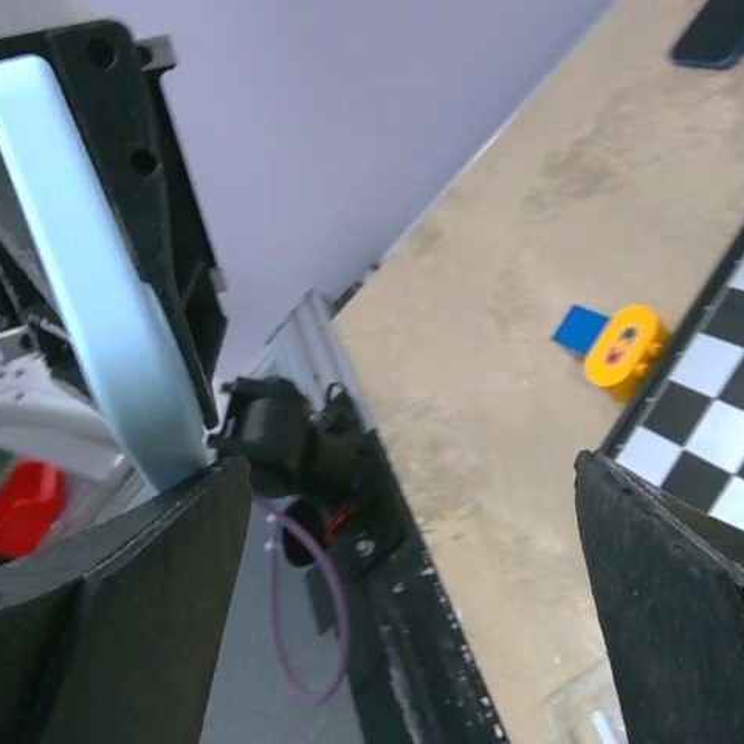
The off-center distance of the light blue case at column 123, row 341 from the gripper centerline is 4.1 cm to the left.
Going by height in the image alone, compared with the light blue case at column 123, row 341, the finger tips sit lower.
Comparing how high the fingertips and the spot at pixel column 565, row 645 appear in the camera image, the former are higher.
